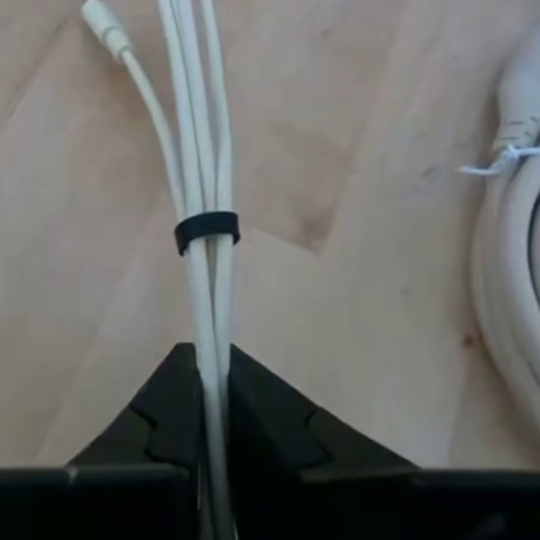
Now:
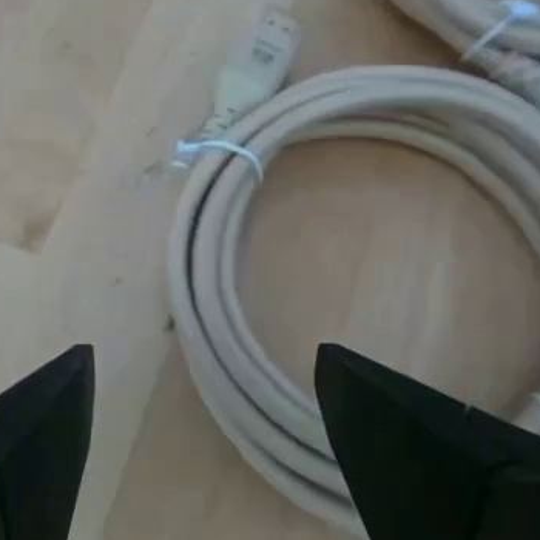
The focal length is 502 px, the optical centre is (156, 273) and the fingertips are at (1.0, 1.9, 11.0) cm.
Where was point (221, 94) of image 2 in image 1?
[517, 101]
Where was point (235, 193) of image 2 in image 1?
out of view
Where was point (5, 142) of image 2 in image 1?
[273, 131]
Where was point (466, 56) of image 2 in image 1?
out of view
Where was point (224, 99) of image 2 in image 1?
[524, 106]
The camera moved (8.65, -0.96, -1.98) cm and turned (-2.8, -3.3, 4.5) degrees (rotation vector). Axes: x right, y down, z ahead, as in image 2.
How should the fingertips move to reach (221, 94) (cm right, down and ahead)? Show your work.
Match in image 1: (517, 101)
Lens distortion: small
Corrected for the turn = (517, 101) rotated by (2.8, 3.3, -4.5) degrees = (554, 34)
Parallax in x = 554 - 221 = 333 px
Pixels from centre = 554 - 156 = 398 px
Depth = (focal length · move right - pixels from centre · move ahead) / parallax = (502 · 8.65 - 398 · (-1.98)) / 333 = (4342.3 - (-788.04)) / 333 = 5130.34 / 333 = 15.4 cm
Right of the camera = (x - centre x) · depth / focal length = (221 - 156) · 15.4 / 502 = 2.0 cm
Down from the camera = (y - centre y) · depth / focal length = (94 - 273) · 15.4 / 502 = -5.5 cm
Offset = (right, down, depth) - fingertips = (2.0, -5.5, 15.4) - (1.0, 1.9, 11.0) = (1.0, -7.4, 4.4) cm
If I closed now, would that point be between the fingertips? no
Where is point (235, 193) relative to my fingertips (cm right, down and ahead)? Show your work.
Match in image 1: out of view, so can't triangulate
Depth by eye ≈ 13.8 cm
Right of the camera = (x - centre x) · depth / focal length = (235 - 156) · 13.8 / 502 = 2.2 cm
Down from the camera = (y - centre y) · depth / focal length = (193 - 273) · 13.8 / 502 = -2.2 cm
Offset = (right, down, depth) - fingertips = (2.2, -2.2, 13.8) - (1.0, 1.9, 11.0) = (1.2, -4.1, 2.8) cm
If I closed now, would that point be between the fingertips? no
